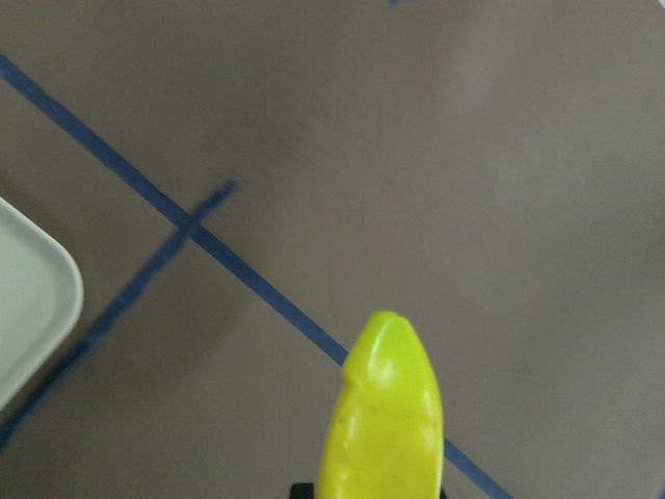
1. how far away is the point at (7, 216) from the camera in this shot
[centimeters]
25.5 cm
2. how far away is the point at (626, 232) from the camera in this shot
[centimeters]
39.0 cm
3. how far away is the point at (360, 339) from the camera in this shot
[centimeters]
13.9 cm
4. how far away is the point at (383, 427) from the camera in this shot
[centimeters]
12.5 cm
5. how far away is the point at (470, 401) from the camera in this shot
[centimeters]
34.3 cm
